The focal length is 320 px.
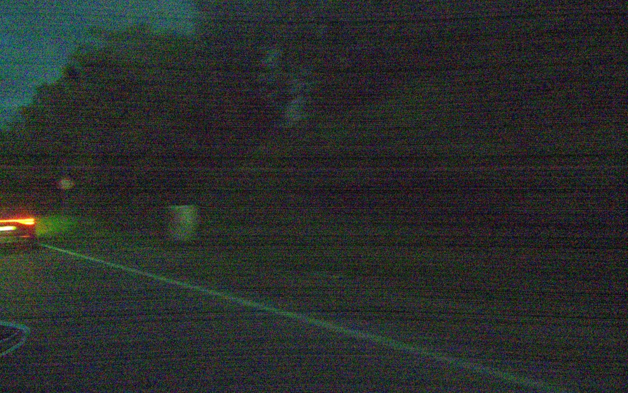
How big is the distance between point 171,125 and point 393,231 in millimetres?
10551

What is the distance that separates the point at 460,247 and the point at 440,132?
2.36 metres

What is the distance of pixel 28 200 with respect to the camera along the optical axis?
42.1 meters

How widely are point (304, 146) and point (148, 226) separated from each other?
859 cm

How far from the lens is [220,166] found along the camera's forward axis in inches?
762

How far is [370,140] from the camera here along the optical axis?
835 cm

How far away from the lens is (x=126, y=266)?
807 cm

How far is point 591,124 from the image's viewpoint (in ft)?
17.3

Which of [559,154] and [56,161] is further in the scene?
[56,161]

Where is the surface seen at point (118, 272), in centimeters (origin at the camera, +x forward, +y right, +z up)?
(732, -447, -154)

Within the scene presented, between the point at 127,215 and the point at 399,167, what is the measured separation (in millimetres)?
19685

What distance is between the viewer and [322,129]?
11.0 m

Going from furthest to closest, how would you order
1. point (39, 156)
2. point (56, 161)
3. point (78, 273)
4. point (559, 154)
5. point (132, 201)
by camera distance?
point (39, 156) > point (56, 161) > point (132, 201) > point (78, 273) > point (559, 154)

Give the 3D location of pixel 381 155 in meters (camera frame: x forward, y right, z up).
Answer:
(7.44, 1.56, 1.05)

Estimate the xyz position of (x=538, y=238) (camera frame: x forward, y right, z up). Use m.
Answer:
(6.36, 4.43, -0.69)

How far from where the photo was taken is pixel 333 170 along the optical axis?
32.0 ft

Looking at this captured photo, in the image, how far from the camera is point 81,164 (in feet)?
95.0

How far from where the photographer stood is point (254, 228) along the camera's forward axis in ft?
34.3

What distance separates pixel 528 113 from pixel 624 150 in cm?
224

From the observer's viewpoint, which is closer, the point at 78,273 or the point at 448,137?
the point at 448,137

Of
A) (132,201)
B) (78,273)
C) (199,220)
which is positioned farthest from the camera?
(132,201)

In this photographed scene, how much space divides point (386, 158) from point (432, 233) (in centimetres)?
199

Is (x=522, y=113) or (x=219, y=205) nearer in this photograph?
(x=522, y=113)
